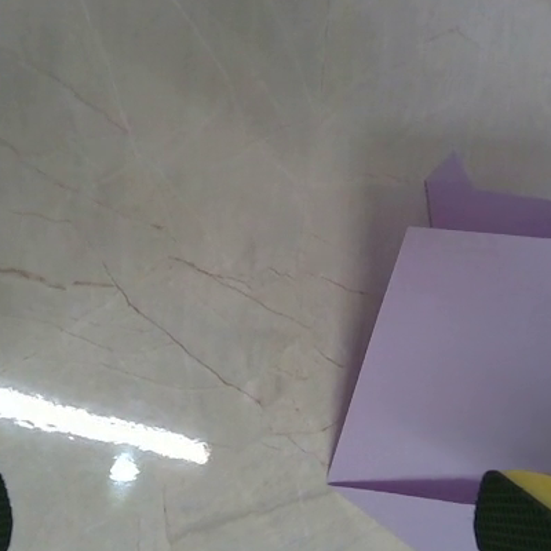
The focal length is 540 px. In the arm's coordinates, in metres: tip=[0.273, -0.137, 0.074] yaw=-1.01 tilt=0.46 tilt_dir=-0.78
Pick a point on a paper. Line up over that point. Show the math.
Paper: at (506, 369)
Where the gripper would land: (143, 361)
Gap right in the picture ≈ 0.104 m
Gap up in the picture ≈ -0.013 m
Picture right, in the arm's axes = (cos(yaw), sin(yaw)) = (cos(-1.01), sin(-1.01)) = (0.532, -0.847)
Picture up, in the arm's axes = (-sin(yaw), cos(yaw)) = (0.847, 0.532)
Move = gap right · picture right + gap up · picture up = 0.104 · (0.532, -0.847) + (-0.013) · (0.847, 0.532) = (0.044, -0.095) m
Goal = tip + move = (0.273, -0.137) + (0.044, -0.095) = (0.317, -0.232) m
Distance to move = √(0.044² + (-0.095)²) = 0.105 m
Already lined up (within 0.02 m)? 0.105 ≥ 0.02, so no
